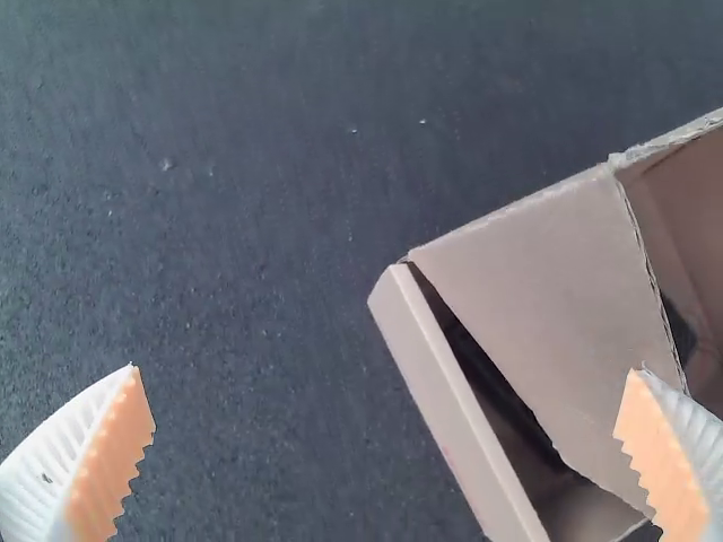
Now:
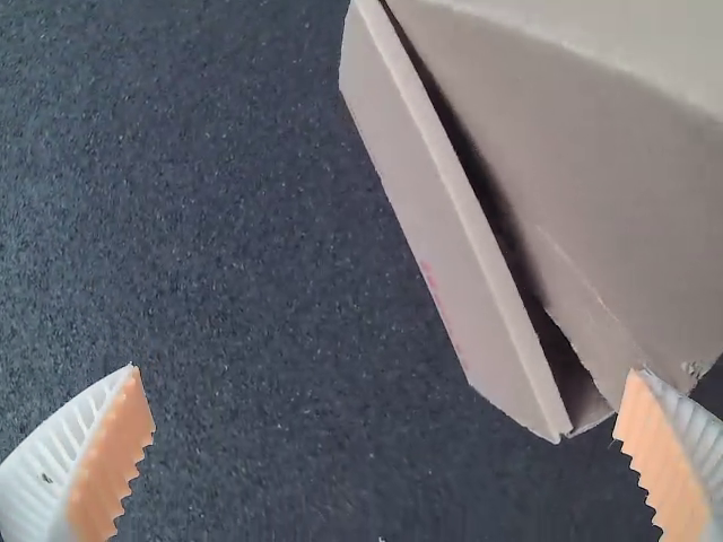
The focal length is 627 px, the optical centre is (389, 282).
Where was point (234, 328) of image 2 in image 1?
[284, 493]
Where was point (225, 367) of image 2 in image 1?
[275, 523]
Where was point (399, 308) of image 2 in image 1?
[417, 484]
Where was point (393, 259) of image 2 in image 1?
[415, 446]
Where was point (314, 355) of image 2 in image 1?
[348, 517]
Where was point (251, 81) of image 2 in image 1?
[301, 291]
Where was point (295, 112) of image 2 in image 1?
[338, 321]
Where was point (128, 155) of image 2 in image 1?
[194, 344]
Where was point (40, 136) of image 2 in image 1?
[111, 312]
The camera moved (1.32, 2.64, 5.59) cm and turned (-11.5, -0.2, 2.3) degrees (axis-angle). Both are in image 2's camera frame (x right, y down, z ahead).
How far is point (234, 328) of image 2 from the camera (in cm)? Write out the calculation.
Match in image 1: (284, 493)
Lens distortion: too large to triangulate
Depth by eye ≈ 22.5 cm
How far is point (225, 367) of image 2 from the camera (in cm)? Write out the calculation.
Match in image 1: (275, 523)
Lens distortion: too large to triangulate
Depth by eye ≈ 22.4 cm
